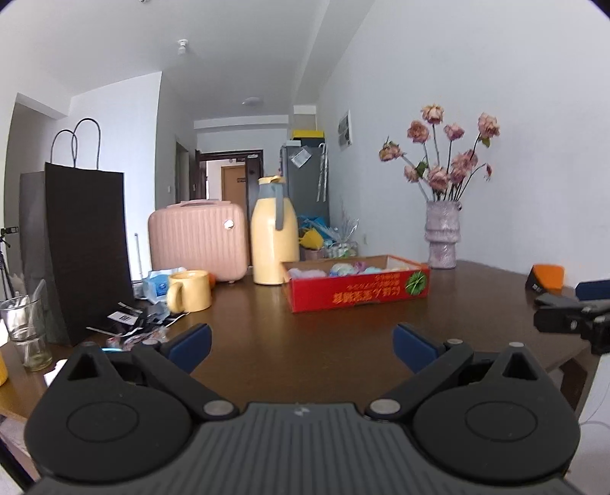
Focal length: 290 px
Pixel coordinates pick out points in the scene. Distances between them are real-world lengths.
I'm wondering how far the point at (139, 211) is from the point at (520, 156). Don't use digits.
three hundred sixteen centimetres
Estimate depth: the point at (480, 149). Don't use digits.
ninety-one centimetres
In three-dimensional space, how far apart are the point at (135, 258) and the point at (112, 211)? Don't use digits.
two hundred sixty-two centimetres
Find the distance between the point at (338, 140) and the point at (106, 448). Don't use digits.
three hundred ten centimetres
How much further from the lens than the point at (106, 448) is the point at (112, 211)? Don't use digits.
forty-nine centimetres
Does the point at (520, 156) or the point at (139, 211) sit farther from the camera?
the point at (139, 211)
